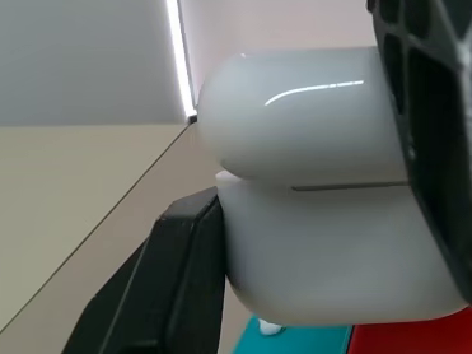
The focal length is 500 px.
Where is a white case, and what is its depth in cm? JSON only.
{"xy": [319, 208], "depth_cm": 8.4}
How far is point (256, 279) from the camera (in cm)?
8.8
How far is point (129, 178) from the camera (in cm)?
54.4
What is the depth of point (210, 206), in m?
0.087
